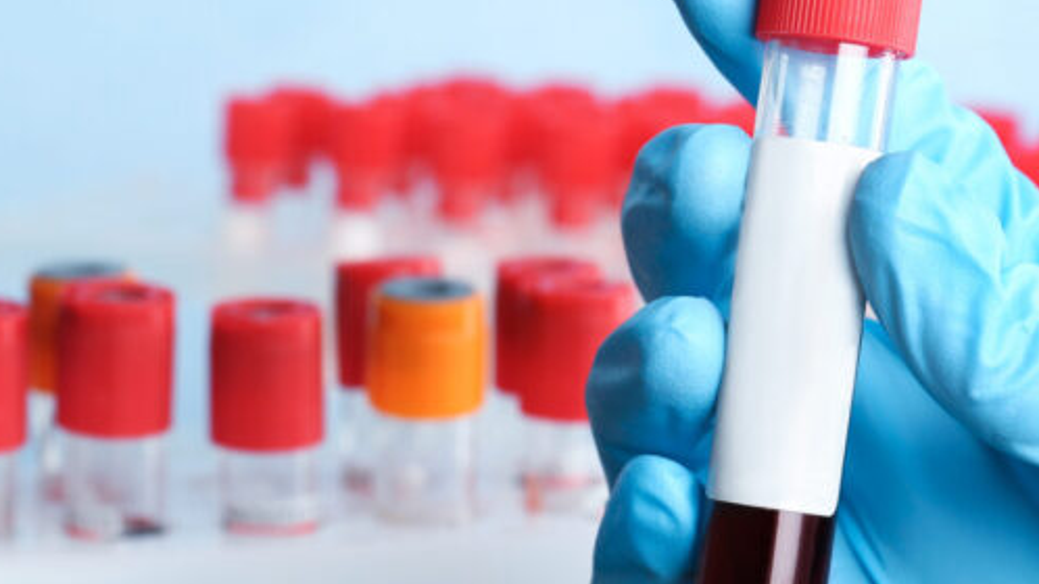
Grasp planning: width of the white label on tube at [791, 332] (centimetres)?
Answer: 1.4 cm
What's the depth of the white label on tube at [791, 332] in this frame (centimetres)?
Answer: 38.0 cm
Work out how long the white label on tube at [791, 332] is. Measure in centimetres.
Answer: 3.8 cm
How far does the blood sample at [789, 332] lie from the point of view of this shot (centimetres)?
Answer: 38.0 cm
